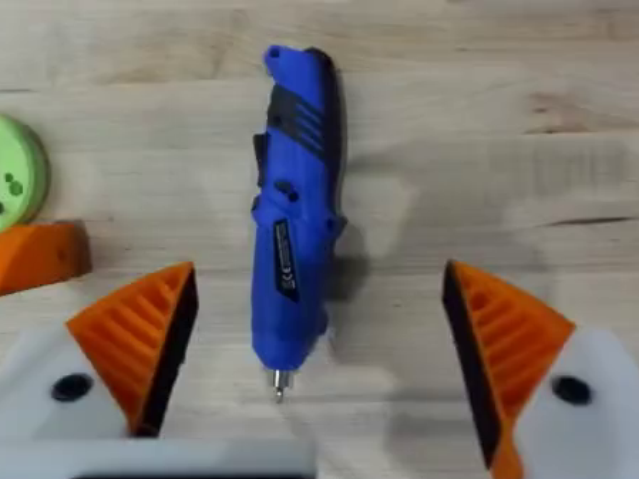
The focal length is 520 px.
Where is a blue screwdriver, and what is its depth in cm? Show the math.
Location: (299, 148)
Edges: (298, 50), (298, 367)
Size in the image = 367 - 50 = 317 px
Physical size ≈ 19.6 cm
Depth = focal length · physical size / size in the image = 520 · 19.6 / 317 = 32.2 cm
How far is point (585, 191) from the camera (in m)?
0.341
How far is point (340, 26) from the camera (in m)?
0.347
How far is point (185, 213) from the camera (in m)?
0.364
